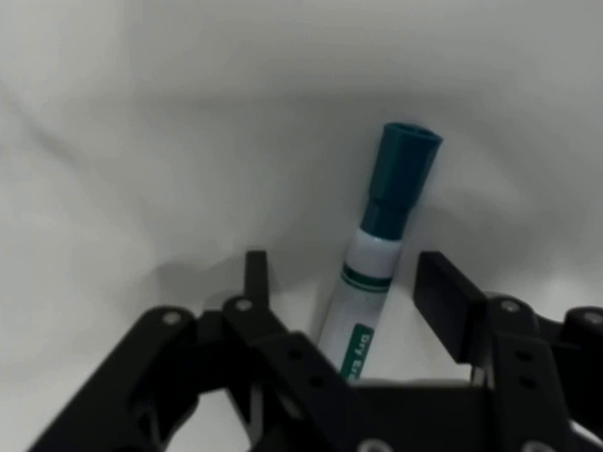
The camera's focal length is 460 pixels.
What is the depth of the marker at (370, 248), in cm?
15.0
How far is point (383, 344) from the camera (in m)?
0.176
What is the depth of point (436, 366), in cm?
17.7
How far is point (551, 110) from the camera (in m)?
0.142
